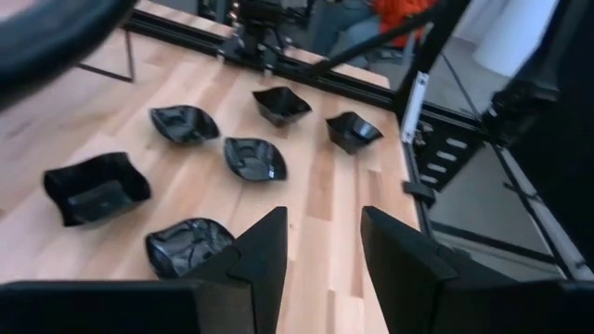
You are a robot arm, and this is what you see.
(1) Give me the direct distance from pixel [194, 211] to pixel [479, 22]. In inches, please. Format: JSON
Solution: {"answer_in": 184.7}
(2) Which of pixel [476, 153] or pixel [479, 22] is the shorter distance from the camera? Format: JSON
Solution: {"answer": "pixel [476, 153]"}
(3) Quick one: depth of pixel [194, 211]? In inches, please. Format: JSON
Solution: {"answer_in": 14.8}
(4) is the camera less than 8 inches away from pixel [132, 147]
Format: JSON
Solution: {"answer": false}
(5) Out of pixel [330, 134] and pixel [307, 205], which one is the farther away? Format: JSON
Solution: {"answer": "pixel [330, 134]"}
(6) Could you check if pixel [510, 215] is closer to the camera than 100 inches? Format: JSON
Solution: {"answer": true}
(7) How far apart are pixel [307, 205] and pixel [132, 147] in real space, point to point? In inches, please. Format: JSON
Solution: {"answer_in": 10.3}
